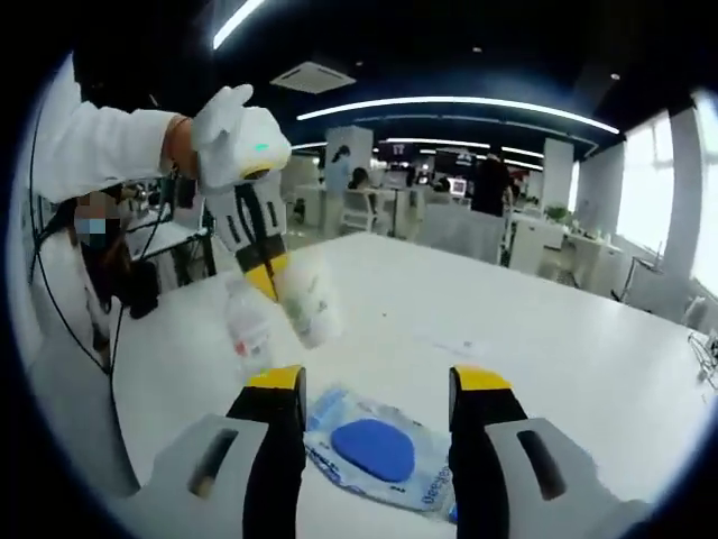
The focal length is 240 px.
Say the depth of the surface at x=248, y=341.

That's 0.278m.

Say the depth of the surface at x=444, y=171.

That's 3.181m.

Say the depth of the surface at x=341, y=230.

That's 3.665m.

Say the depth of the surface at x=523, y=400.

That's 0.288m.

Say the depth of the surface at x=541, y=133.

That's 3.774m.

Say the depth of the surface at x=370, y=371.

That's 0.371m.

